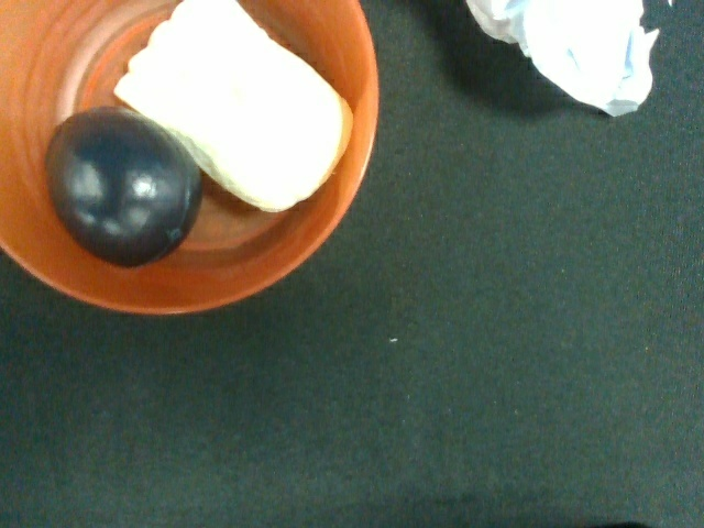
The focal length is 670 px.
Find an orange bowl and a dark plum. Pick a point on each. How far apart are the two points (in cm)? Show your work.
Orange bowl: at (329, 209), depth: about 19.2 cm
Dark plum: at (124, 185), depth: about 19.0 cm
Offset in the image plane: about 5.8 cm
Depth offset = 19.2 - 19.0 = 0.2 cm
Distance = sqrt(offset in the image plane^2 + depth offset^2) = sqrt(5.8^2 + 0.2^2) = 5.8 cm
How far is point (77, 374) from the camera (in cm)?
23.0
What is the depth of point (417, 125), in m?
0.228
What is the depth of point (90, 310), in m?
0.230
